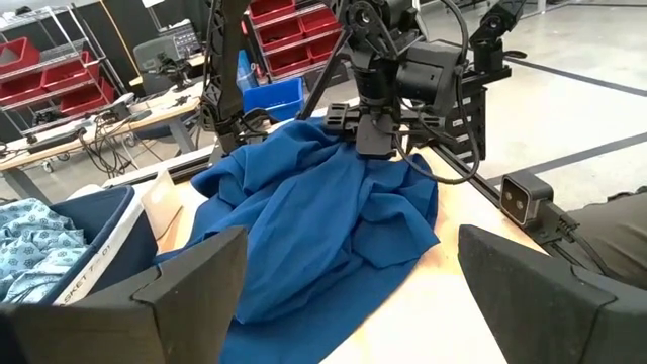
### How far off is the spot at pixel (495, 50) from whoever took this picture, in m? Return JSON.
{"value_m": 0.70}

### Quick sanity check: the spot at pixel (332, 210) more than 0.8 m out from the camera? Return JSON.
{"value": false}

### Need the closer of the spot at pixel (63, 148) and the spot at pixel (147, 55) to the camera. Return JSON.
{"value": "spot at pixel (63, 148)"}

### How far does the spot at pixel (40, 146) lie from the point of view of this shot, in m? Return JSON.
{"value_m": 1.91}

